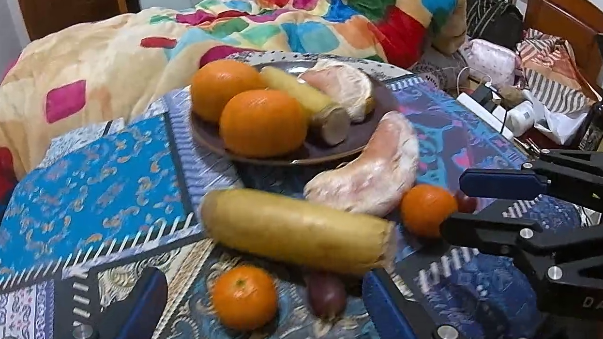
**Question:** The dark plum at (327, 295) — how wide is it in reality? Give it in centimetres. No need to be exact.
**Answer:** 2 centimetres.

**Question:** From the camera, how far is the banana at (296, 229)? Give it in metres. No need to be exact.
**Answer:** 0.15 metres.

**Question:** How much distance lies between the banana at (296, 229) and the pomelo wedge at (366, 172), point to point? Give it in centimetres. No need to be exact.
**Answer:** 7 centimetres.

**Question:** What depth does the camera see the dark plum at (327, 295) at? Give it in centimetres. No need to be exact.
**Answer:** 14 centimetres.

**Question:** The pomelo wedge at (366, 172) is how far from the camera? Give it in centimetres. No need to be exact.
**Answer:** 18 centimetres.

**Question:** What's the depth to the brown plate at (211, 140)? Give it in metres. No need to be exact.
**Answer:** 0.24 metres.

